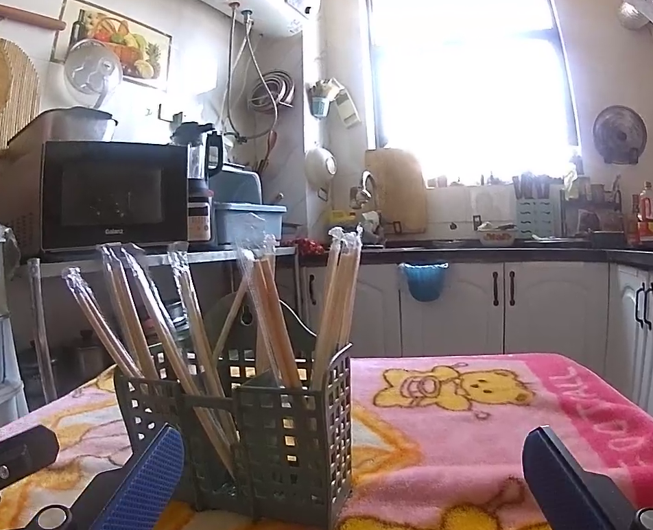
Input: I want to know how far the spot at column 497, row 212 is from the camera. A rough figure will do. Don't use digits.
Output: one hundred ninety-seven centimetres
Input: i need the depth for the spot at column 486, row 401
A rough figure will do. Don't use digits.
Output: forty-six centimetres
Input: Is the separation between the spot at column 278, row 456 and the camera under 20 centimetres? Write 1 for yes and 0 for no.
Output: 0
